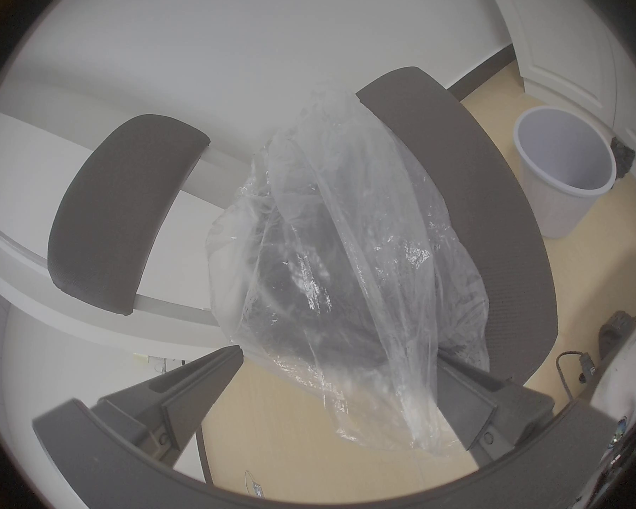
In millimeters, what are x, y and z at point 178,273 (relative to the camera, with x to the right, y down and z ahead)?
(-496, 64, 552)

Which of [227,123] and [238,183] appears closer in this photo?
[238,183]

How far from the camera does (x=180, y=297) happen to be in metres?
0.656

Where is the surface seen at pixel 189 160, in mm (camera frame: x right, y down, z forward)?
(-259, -190, 299)

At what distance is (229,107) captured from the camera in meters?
0.444

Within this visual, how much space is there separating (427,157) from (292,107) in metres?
0.575

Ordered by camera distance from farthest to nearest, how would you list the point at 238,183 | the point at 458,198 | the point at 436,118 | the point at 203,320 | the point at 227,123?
the point at 227,123 → the point at 238,183 → the point at 203,320 → the point at 436,118 → the point at 458,198

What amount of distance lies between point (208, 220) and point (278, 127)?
0.383 meters

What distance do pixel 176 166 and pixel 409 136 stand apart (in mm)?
381

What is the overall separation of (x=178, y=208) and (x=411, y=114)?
1.634 ft

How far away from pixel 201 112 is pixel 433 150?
663 mm

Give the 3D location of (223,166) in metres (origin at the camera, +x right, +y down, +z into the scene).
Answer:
(-0.217, -0.201, 0.367)

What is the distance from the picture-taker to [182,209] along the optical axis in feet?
1.266

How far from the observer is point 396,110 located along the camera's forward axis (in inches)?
6.17

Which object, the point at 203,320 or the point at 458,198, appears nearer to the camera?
the point at 458,198

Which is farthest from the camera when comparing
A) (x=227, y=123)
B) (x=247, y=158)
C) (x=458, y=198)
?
(x=247, y=158)

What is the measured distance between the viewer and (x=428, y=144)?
0.118 m

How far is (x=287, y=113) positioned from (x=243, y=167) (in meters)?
0.288

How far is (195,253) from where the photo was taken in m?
0.500

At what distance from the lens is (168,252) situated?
47.9cm

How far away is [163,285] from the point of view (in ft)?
1.901

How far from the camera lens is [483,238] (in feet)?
0.256
